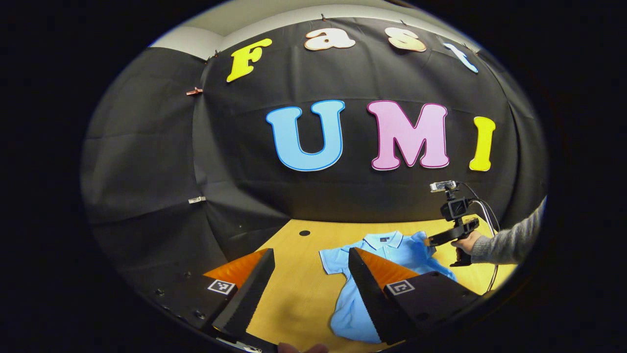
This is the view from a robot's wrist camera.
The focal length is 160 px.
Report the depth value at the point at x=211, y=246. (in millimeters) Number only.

663

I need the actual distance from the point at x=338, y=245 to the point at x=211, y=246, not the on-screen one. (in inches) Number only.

26.7

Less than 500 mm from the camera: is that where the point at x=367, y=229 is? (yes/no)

no

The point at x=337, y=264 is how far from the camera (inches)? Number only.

18.8

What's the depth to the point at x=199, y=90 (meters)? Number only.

0.594

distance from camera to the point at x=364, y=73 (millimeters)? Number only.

494

